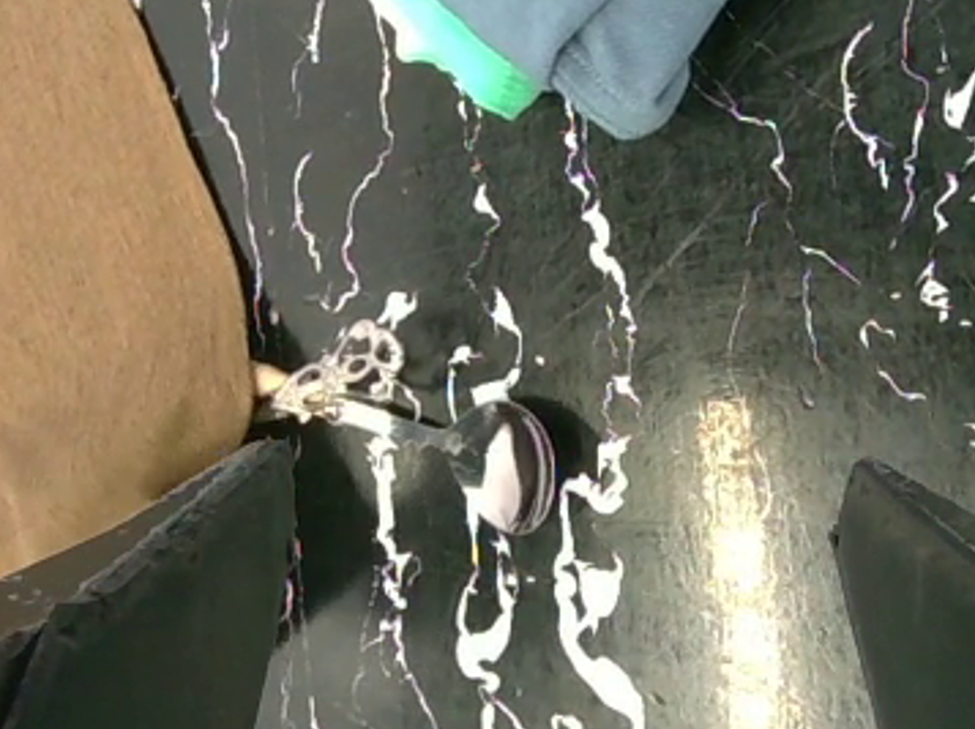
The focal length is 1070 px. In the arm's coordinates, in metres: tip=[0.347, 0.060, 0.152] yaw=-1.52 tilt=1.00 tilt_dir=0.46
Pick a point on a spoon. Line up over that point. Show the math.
Spoon: at (495, 449)
Spot straight below the gripper: (854, 417)
Offset right in the picture ~ -0.095 m
Offset up in the picture ~ -0.010 m
Picture right, in the arm's axes = (cos(yaw), sin(yaw)) = (cos(-1.52), sin(-1.52)) = (0.051, -0.999)
Picture up, in the arm's axes = (-sin(yaw), cos(yaw)) = (0.999, 0.051)
Move = offset right * picture right + offset up * picture up = -0.095 * (0.051, -0.999) + (-0.010) * (0.999, 0.051) = (-0.015, 0.094) m
Goal = tip + move = (0.347, 0.060) + (-0.015, 0.094) = (0.332, 0.154) m
Length of the move = sqrt((-0.015)**2 + 0.094**2) = 0.095 m
Lined up to begin with (within 0.02 m)? 0.095 >= 0.02, so no
